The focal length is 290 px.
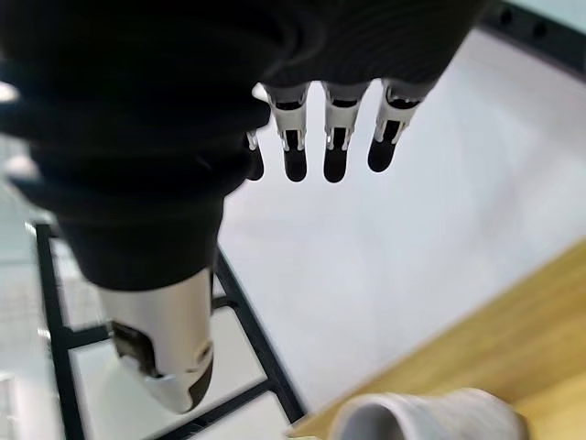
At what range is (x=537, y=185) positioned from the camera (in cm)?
28.3

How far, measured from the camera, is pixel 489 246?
0.313 metres

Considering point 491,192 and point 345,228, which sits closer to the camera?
point 491,192

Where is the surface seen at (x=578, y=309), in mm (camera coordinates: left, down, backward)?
(-237, 58, -225)

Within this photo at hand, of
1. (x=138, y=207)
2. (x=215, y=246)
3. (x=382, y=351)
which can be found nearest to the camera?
(x=138, y=207)

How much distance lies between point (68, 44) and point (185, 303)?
5.7cm

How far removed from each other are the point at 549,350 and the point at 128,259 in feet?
1.068

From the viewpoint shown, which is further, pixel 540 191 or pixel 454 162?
pixel 454 162

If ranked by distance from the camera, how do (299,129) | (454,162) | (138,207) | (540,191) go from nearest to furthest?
(138,207)
(299,129)
(540,191)
(454,162)

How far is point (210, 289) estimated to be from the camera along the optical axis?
3.27 inches

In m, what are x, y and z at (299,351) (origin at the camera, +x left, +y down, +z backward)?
(-0.039, 0.222, -0.551)

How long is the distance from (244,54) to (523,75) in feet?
1.209

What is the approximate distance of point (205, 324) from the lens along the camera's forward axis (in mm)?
87

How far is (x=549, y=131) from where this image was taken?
10.82 inches

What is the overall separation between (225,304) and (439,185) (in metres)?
0.461

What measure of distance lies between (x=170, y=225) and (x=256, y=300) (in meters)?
0.610

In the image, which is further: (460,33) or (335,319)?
(335,319)

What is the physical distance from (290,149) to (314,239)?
1.119 feet

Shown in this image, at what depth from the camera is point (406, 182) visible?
0.381 m

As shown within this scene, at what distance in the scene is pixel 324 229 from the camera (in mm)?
490

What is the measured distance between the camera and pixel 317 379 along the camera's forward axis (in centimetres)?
51.8

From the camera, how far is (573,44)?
10.02 inches

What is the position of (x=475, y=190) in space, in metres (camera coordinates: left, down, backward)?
(-0.219, -0.051, -0.323)
